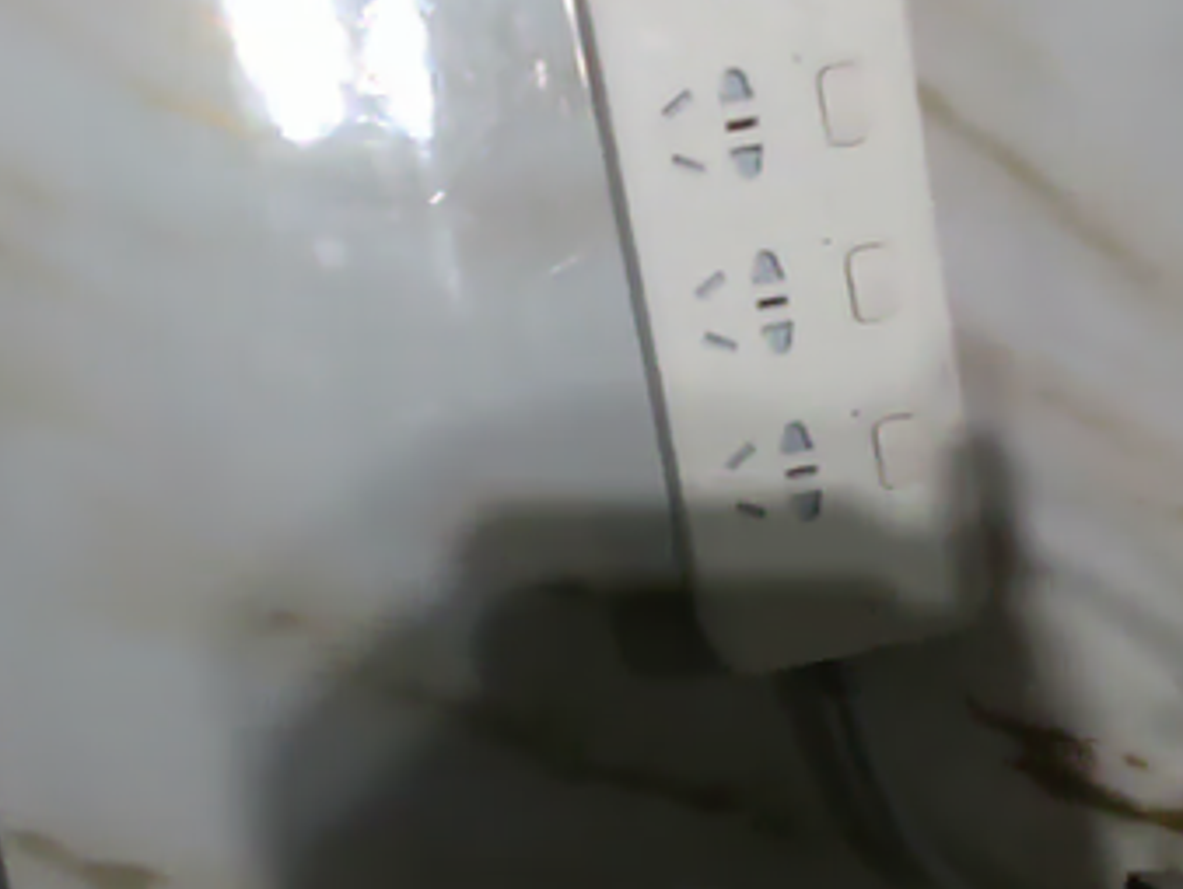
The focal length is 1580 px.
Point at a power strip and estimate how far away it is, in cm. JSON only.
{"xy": [740, 19], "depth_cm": 36.8}
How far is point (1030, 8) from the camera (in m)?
0.405
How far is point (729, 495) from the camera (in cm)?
39.0
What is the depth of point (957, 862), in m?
0.445
